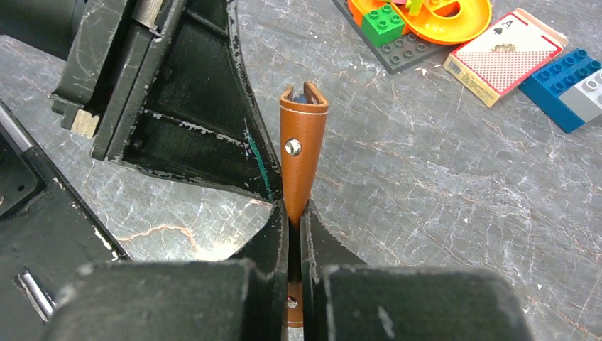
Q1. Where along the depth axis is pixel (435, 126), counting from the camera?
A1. 300 mm

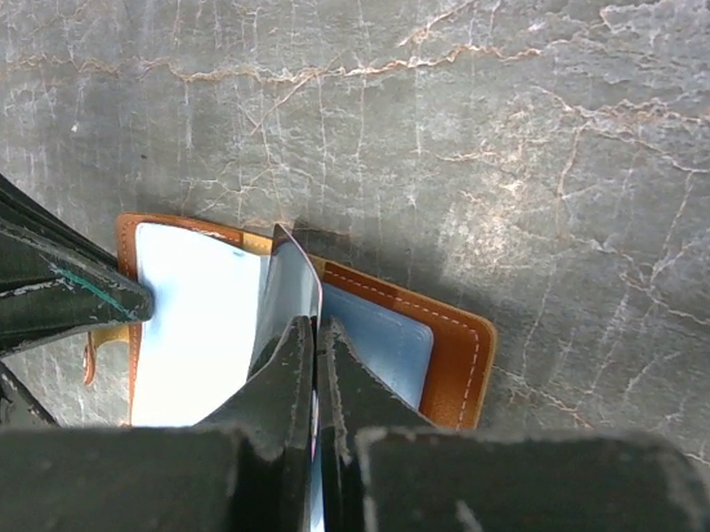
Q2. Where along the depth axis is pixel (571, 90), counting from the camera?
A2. 132 mm

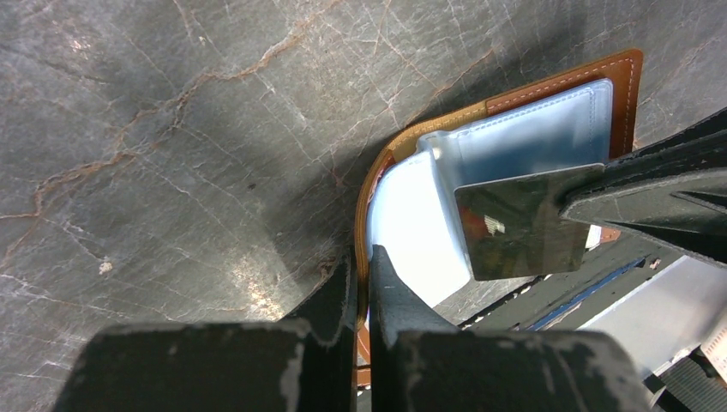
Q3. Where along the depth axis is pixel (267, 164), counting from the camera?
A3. 128 mm

